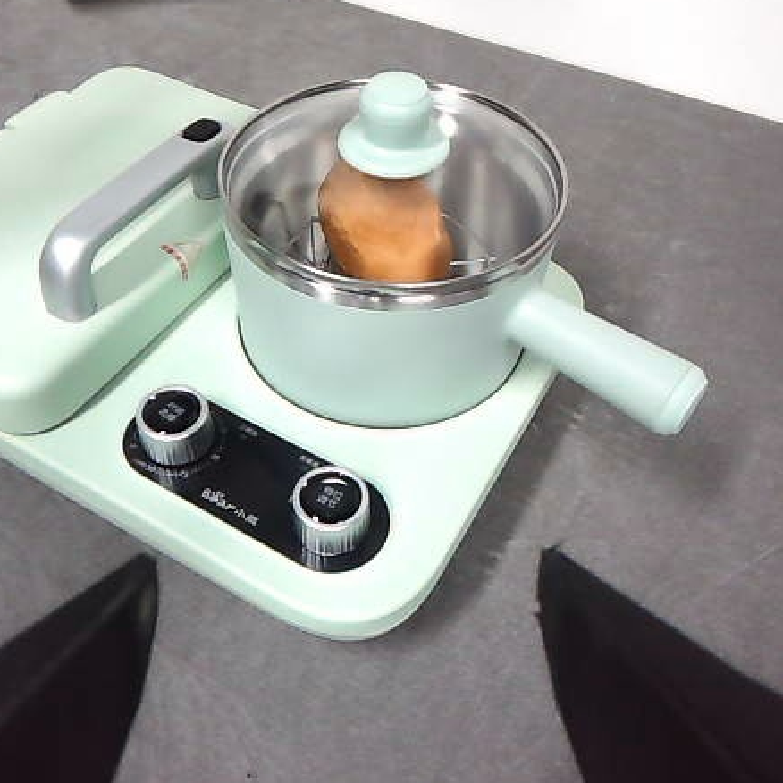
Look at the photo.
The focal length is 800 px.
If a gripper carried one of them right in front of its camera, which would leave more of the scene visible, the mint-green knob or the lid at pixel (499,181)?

the mint-green knob

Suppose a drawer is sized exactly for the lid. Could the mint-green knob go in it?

yes

